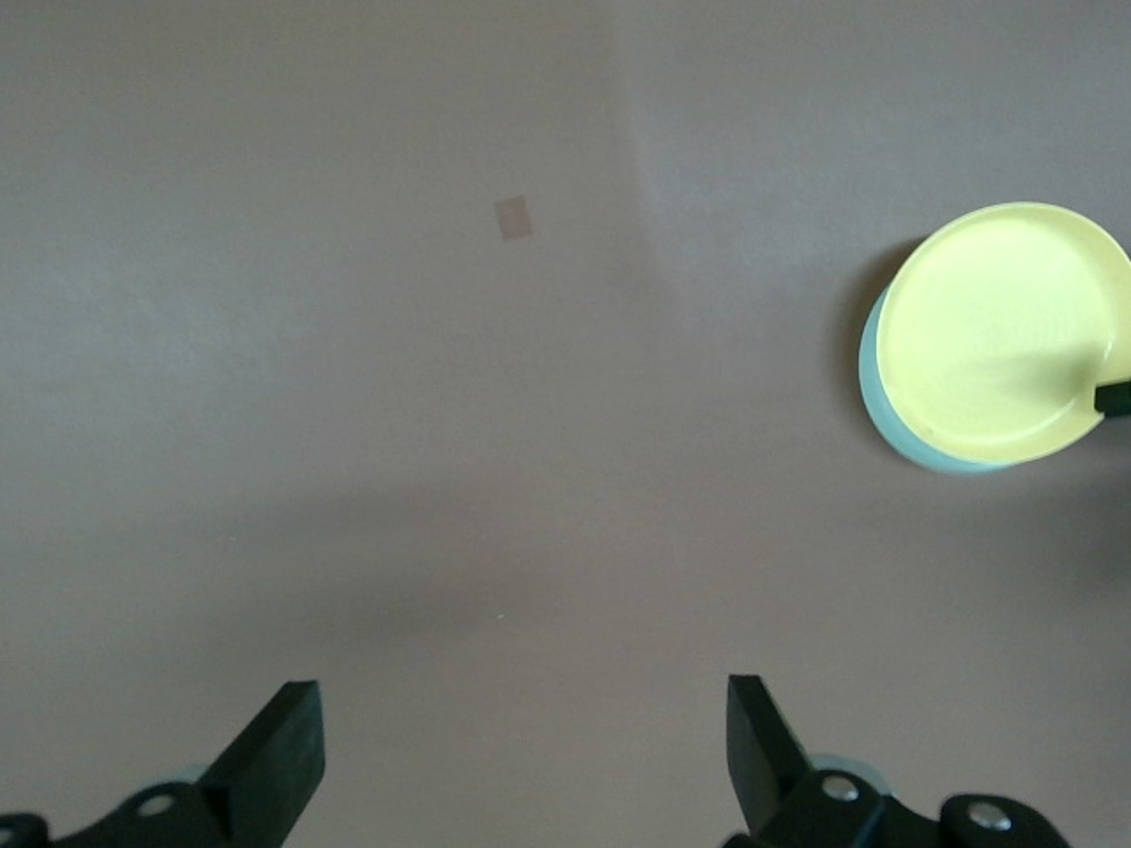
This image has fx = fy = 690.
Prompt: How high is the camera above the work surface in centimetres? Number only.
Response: 53.6

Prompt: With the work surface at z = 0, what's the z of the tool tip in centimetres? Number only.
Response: 38.1

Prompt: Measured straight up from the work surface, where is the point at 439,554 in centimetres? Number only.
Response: 0.0

